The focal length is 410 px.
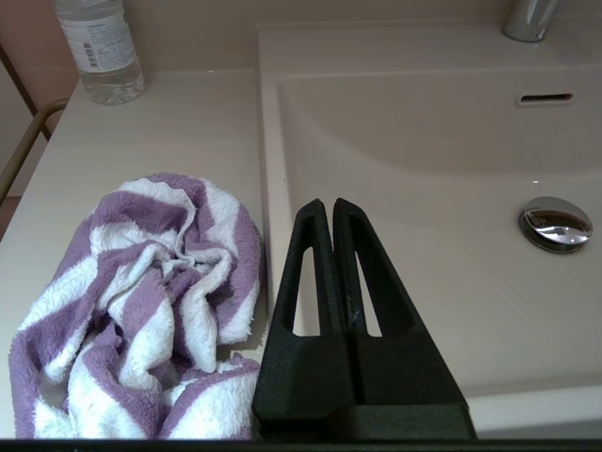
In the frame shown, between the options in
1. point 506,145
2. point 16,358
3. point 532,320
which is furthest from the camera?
point 506,145

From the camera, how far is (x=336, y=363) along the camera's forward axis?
78 millimetres

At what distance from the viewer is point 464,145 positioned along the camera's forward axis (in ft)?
1.549

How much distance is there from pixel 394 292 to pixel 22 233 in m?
0.369

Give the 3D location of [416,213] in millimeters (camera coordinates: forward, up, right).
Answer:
(443, 14, 125)

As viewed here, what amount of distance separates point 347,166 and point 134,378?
33.9cm

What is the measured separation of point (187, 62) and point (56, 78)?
18.8 centimetres

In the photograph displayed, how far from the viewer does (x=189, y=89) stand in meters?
0.521

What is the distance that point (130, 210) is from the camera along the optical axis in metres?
0.293

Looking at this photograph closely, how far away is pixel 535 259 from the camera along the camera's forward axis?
0.403 metres

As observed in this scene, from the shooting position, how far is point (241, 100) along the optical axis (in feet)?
1.660

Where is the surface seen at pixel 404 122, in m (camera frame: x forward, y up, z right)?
(0.460, 0.116, 0.115)

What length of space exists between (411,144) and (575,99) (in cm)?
18.1

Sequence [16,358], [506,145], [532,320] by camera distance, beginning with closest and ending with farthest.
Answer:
[16,358], [532,320], [506,145]

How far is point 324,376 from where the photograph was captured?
0.250 ft

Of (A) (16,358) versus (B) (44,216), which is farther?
(B) (44,216)

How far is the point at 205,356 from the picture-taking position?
0.751ft

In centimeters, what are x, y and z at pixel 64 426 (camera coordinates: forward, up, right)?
(18.7, -9.4, -11.1)

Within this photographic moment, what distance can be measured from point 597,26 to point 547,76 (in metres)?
0.132

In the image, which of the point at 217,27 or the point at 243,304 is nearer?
the point at 243,304

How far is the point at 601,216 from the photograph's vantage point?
43.5 centimetres

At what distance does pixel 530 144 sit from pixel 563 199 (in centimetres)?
7.3
